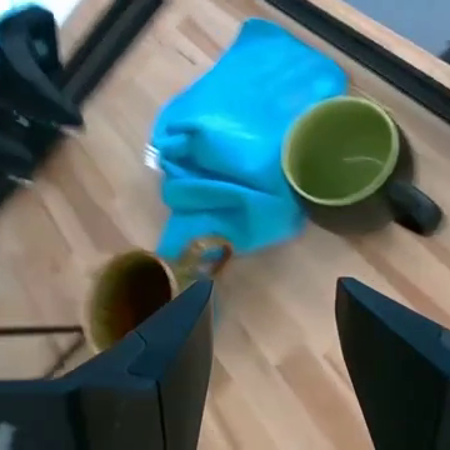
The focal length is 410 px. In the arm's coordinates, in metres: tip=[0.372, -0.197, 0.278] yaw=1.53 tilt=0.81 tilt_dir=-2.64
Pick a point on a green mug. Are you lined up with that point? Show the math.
Green mug: at (346, 151)
Where the gripper would land if lowered vertically: (411, 336)
Error right in the image ~ -0.030 m
Error up in the image ~ 0.158 m
Image right, in the arm's axes = (cos(yaw), sin(yaw)) = (cos(1.53), sin(1.53)) = (0.041, 0.999)
Image up, in the arm's axes = (-sin(yaw), cos(yaw)) = (-0.999, 0.041)
Move = error right * image right + error up * image up = -0.030 * (0.041, 0.999) + 0.158 * (-0.999, 0.041) = (-0.159, -0.023) m
Target = tip + move = (0.372, -0.197) + (-0.159, -0.023) = (0.213, -0.220) m
Distance to move = sqrt((-0.159)**2 + (-0.023)**2) = 0.161 m
Lined up (within 0.02 m)? 0.161 >= 0.02, so no
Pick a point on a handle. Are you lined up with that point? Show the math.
Handle: at (418, 213)
Where the gripper would land if lowered vertically: (411, 336)
Error right in the image ~ 0.024 m
Error up in the image ~ 0.080 m
Image right, in the arm's axes = (cos(yaw), sin(yaw)) = (cos(1.53), sin(1.53)) = (0.041, 0.999)
Image up, in the arm's axes = (-sin(yaw), cos(yaw)) = (-0.999, 0.041)
Move = error right * image right + error up * image up = 0.024 * (0.041, 0.999) + 0.080 * (-0.999, 0.041) = (-0.079, 0.027) m
Target = tip + move = (0.372, -0.197) + (-0.079, 0.027) = (0.293, -0.170) m
Distance to move = sqrt((-0.079)**2 + 0.027**2) = 0.083 m
Lined up (within 0.02 m)? 0.083 >= 0.02, so no
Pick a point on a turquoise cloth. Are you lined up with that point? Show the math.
Turquoise cloth: at (221, 126)
Where the gripper would land if lowered vertically: (411, 336)
Error right in the image ~ -0.163 m
Error up in the image ~ 0.222 m
Image right, in the arm's axes = (cos(yaw), sin(yaw)) = (cos(1.53), sin(1.53)) = (0.041, 0.999)
Image up, in the arm's axes = (-sin(yaw), cos(yaw)) = (-0.999, 0.041)
Move = error right * image right + error up * image up = -0.163 * (0.041, 0.999) + 0.222 * (-0.999, 0.041) = (-0.228, -0.154) m
Target = tip + move = (0.372, -0.197) + (-0.228, -0.154) = (0.144, -0.351) m
Distance to move = sqrt((-0.228)**2 + (-0.154)**2) = 0.275 m
Lined up (within 0.02 m)? 0.275 >= 0.02, so no
